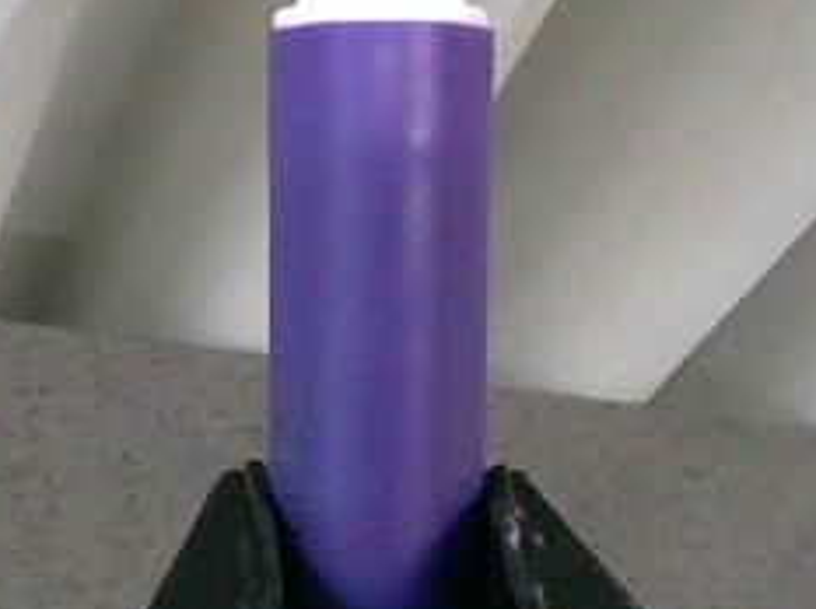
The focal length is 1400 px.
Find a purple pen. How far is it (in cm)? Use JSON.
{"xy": [379, 71], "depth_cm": 8.7}
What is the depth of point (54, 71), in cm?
37.2
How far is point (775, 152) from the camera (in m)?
0.438
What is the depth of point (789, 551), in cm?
50.1
